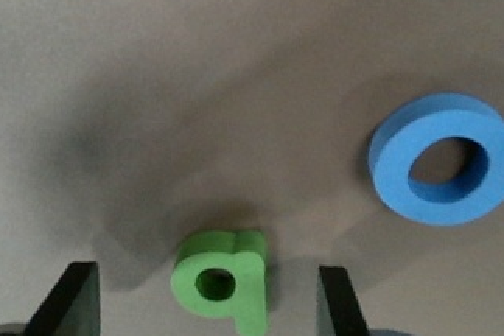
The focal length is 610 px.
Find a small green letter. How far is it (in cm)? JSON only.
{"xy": [220, 271], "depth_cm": 16.1}
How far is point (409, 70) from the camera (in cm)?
13.1
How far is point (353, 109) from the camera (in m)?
0.136
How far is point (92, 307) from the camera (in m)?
0.155
